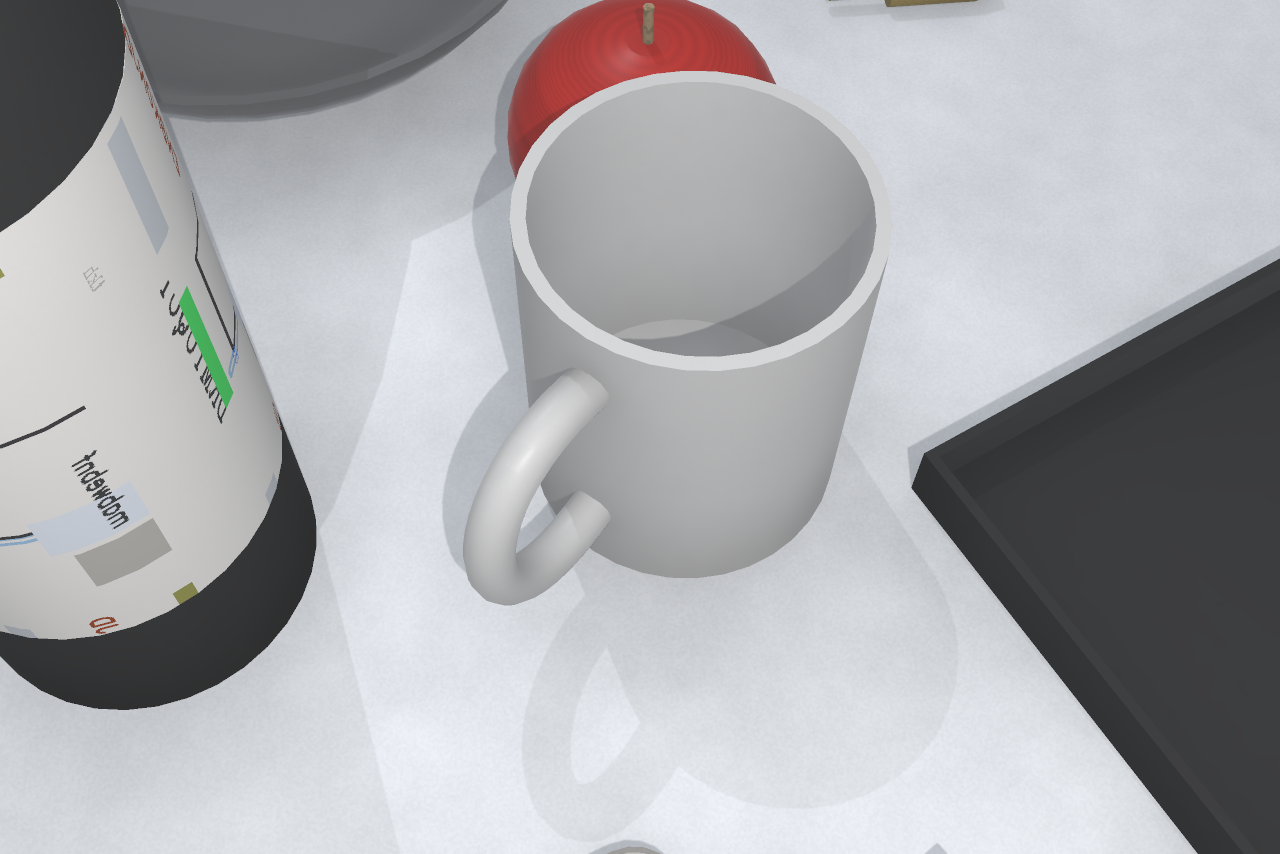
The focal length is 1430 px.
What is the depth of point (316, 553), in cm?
32.9
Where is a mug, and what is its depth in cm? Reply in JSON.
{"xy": [683, 269], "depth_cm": 34.1}
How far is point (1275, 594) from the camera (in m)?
0.324
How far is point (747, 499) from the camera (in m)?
0.298
